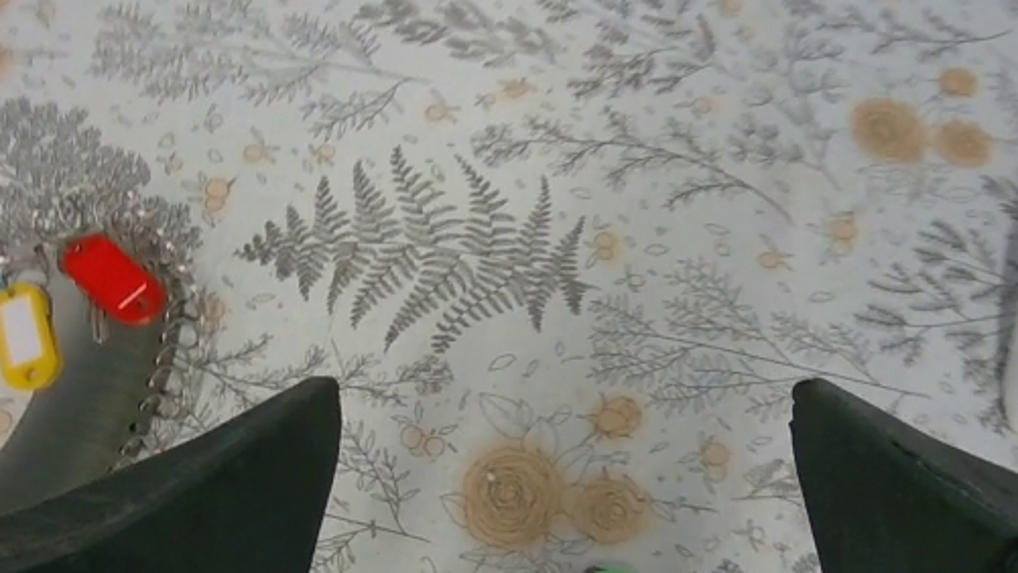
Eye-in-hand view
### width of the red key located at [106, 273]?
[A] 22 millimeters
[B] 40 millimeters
A

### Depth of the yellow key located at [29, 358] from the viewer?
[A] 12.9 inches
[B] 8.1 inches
A

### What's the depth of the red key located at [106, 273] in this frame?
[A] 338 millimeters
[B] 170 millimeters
A

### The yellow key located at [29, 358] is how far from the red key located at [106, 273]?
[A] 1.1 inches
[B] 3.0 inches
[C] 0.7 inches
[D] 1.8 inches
D

